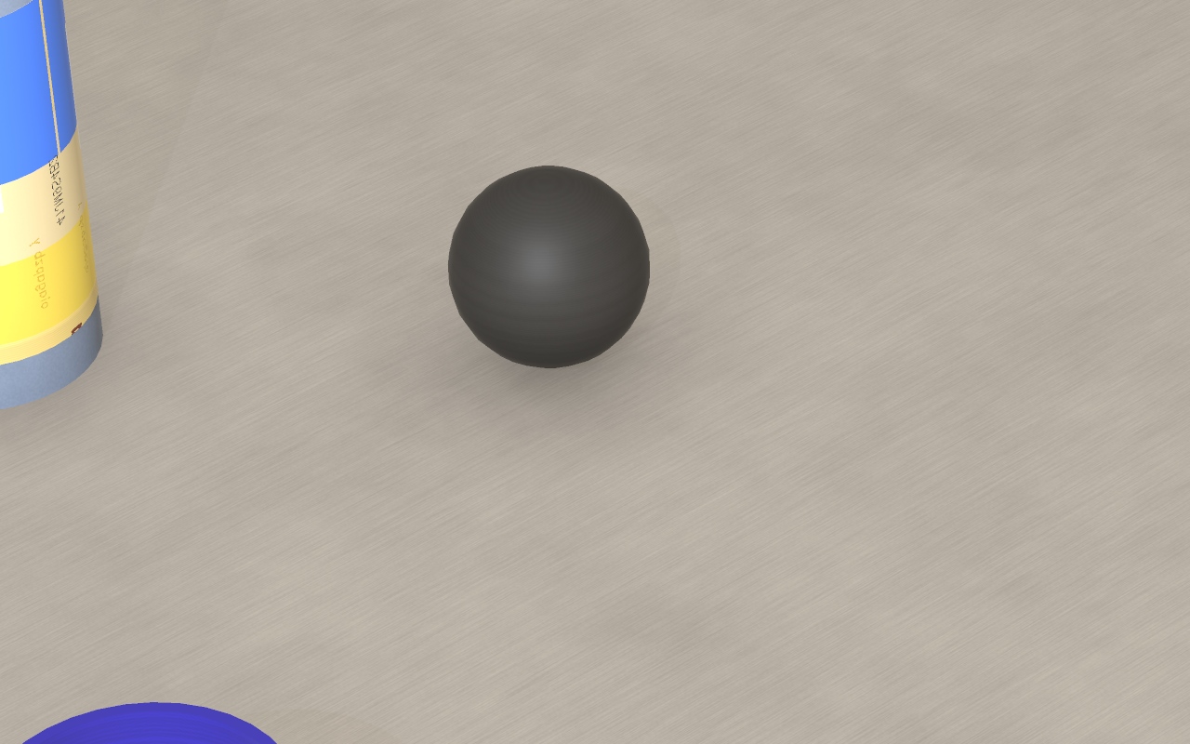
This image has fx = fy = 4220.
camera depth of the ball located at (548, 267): 1.16 metres.
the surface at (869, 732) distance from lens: 1.06 metres.
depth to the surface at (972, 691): 1.07 metres.
